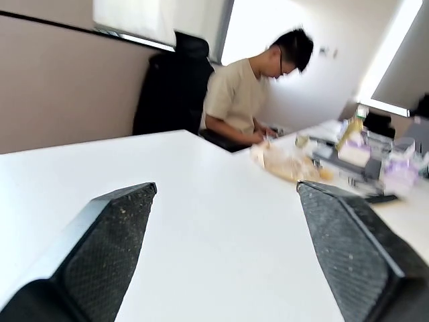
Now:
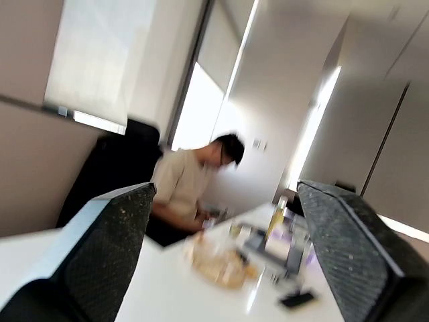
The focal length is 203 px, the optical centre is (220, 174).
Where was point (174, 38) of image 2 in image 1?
out of view
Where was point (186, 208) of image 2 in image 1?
[244, 123]
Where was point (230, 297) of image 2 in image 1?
hidden
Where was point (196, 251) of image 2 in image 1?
[266, 155]
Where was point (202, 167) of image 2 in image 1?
[258, 79]
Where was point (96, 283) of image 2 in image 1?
on the gripper
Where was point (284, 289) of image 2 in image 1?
[363, 190]
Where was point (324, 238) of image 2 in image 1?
on the gripper
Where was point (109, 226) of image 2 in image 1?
on the gripper
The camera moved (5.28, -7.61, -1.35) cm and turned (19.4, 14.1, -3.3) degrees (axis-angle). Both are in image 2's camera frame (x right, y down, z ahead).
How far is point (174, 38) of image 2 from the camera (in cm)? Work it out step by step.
Match in image 1: out of view, so can't triangulate
Depth by eye ≈ 158.2 cm
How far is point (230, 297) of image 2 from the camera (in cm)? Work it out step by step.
Match in image 1: hidden, so can't triangulate
Depth by eye ≈ 48.8 cm
